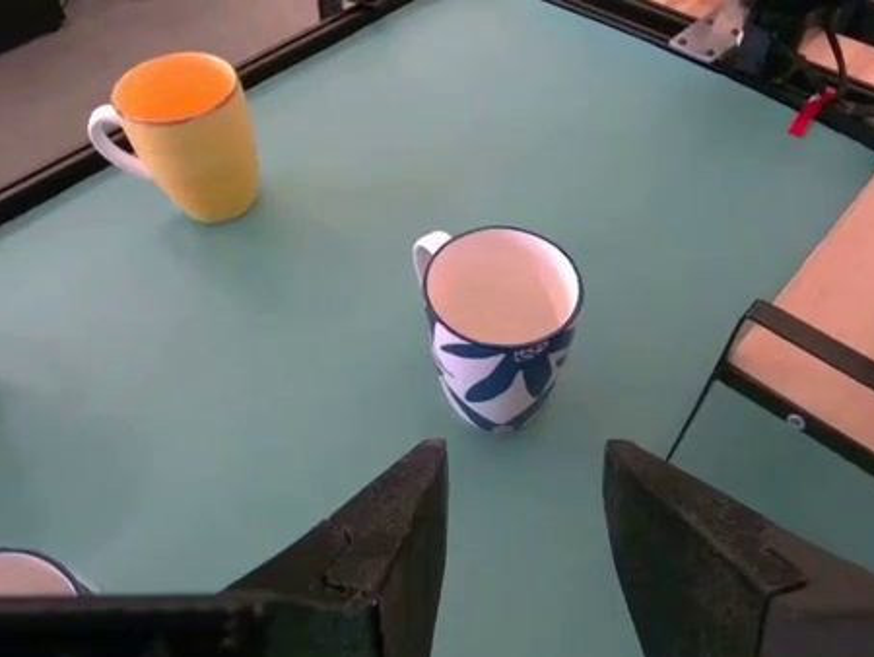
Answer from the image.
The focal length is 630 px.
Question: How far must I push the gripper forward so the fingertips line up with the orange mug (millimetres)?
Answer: 355mm

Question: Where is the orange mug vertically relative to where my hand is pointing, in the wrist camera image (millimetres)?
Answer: 53mm up

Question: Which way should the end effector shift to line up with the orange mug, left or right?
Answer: left

